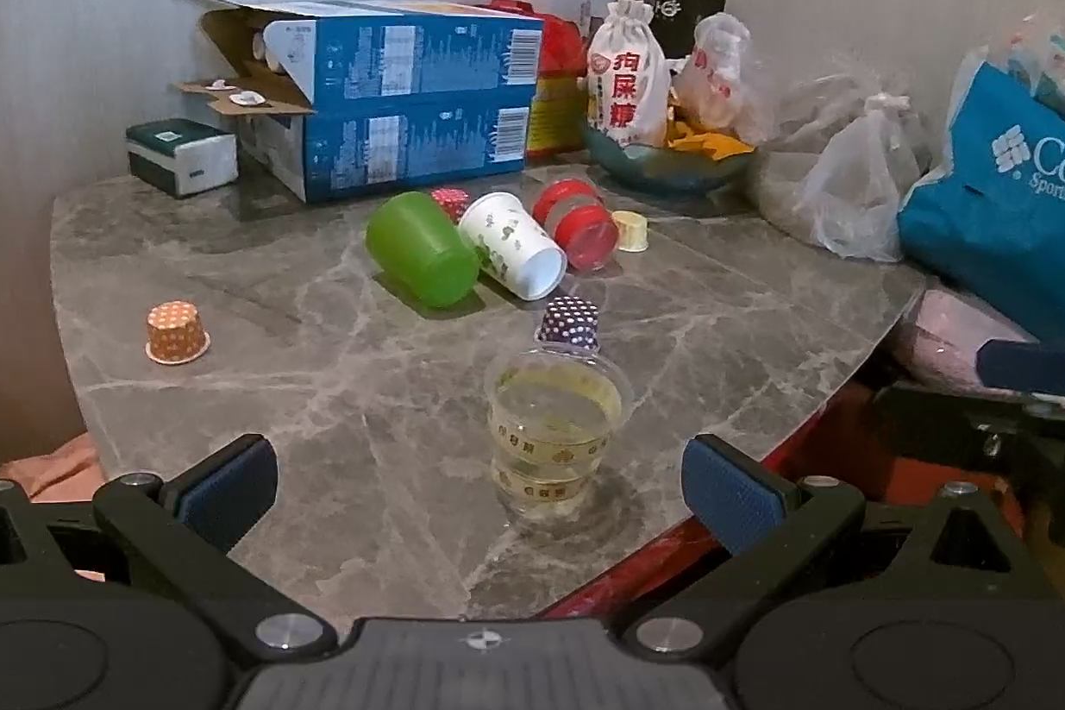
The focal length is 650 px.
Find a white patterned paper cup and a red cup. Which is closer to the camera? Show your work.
White patterned paper cup: at (510, 246), depth ≈ 51.7 cm
Red cup: at (578, 224), depth ≈ 57.0 cm
Compare the depths: 51.7 < 57.0
Closer: white patterned paper cup
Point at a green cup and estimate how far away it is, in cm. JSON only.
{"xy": [422, 248], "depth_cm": 49.3}
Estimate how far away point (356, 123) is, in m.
0.67
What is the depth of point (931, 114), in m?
0.82
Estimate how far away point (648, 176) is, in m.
0.76
